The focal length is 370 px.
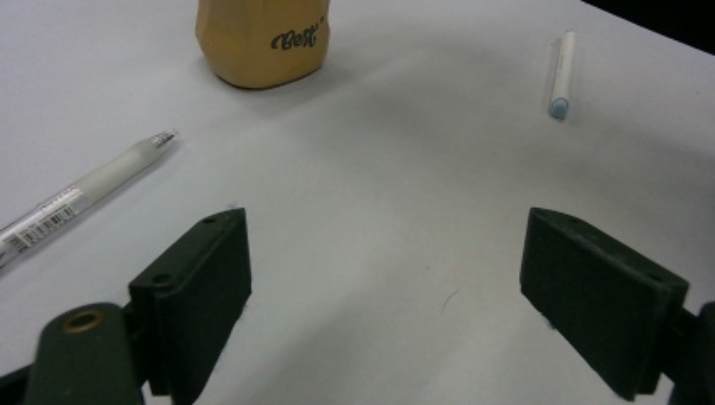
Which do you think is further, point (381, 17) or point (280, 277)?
point (381, 17)

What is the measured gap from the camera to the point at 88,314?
62mm

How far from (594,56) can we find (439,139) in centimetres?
23.5

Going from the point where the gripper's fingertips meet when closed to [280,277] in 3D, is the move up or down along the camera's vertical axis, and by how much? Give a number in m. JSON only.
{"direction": "down", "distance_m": 0.024}

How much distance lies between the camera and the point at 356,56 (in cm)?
28.1

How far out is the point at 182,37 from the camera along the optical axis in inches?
10.28

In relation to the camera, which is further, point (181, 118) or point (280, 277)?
point (181, 118)

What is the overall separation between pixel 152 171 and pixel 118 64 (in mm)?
101

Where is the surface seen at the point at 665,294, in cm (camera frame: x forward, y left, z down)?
(6.2, -5.3, 1.6)

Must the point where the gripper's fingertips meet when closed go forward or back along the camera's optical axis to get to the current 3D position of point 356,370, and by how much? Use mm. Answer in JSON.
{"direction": "forward", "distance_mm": 21}

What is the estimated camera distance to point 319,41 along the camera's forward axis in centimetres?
23.4

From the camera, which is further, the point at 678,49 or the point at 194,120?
the point at 678,49

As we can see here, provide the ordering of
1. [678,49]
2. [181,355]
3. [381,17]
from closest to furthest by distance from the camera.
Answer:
1. [181,355]
2. [381,17]
3. [678,49]

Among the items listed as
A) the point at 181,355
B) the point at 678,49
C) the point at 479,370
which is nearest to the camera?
the point at 181,355

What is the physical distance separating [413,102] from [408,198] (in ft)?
0.295

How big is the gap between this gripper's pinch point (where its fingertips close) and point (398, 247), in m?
0.062

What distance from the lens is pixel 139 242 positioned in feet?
0.505

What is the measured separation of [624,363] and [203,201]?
6.45 inches

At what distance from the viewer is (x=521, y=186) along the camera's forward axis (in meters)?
0.214

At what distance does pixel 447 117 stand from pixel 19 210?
9.16 inches

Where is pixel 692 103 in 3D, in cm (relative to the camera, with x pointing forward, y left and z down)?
(31.4, -28.9, -8.6)

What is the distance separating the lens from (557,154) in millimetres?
239

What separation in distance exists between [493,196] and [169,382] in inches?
7.11

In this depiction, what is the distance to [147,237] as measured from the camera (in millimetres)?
156

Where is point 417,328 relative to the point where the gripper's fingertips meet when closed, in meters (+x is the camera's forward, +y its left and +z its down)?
(0.035, -0.015, 0.044)

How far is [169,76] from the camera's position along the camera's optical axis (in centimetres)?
22.9

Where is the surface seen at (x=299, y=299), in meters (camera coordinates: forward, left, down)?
(0.149, 0.024, 0.039)
